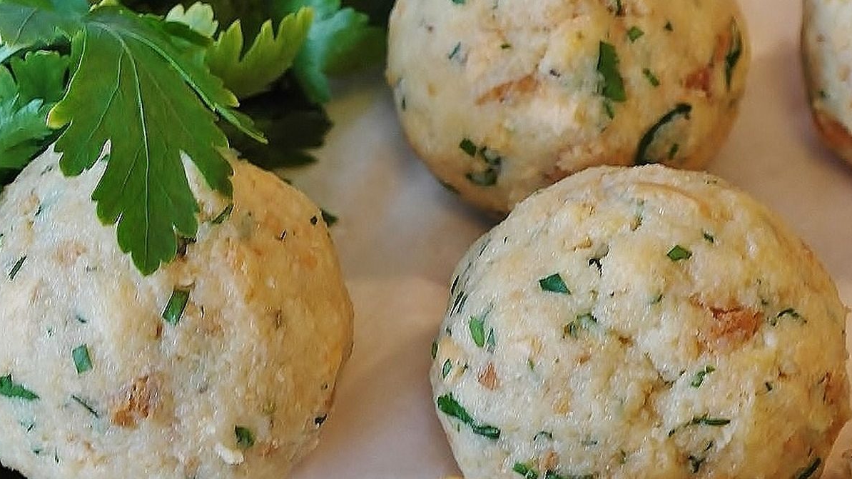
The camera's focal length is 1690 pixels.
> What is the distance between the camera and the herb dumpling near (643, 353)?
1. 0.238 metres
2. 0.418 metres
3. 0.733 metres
1
